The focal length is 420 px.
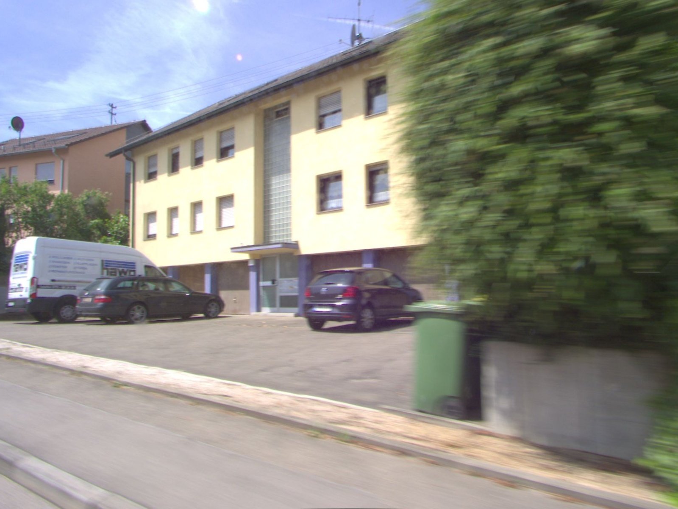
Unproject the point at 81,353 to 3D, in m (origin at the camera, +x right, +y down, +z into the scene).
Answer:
(-4.45, 1.64, 7.28)

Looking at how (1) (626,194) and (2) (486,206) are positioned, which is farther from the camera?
(2) (486,206)

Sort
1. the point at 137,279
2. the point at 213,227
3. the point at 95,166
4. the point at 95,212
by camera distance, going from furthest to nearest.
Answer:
the point at 95,166
the point at 95,212
the point at 213,227
the point at 137,279

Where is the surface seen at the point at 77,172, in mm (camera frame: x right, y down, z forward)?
(-15416, -4627, 25047)

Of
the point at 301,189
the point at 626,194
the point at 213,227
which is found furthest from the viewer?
the point at 213,227

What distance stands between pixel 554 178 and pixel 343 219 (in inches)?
451

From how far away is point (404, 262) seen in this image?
513 inches

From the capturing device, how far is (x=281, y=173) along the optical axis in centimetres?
1640

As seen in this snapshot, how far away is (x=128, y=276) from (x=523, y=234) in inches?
538

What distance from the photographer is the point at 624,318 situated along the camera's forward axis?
2553mm

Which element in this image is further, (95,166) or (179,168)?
(95,166)

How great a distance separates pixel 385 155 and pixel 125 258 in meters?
14.9

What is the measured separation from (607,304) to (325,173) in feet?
40.3

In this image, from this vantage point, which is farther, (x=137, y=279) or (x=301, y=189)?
(x=301, y=189)

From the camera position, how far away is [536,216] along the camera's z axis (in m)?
2.59

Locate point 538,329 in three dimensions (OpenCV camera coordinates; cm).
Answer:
(156, 56, 319)

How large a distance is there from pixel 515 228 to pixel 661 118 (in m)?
0.94

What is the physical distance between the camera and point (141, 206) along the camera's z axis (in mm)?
21104

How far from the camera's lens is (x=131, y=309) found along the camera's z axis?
13.0 m

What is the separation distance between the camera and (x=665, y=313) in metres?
2.93

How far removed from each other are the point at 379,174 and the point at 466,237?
36.5 ft

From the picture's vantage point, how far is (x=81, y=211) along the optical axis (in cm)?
2165

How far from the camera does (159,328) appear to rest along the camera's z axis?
11.1 meters
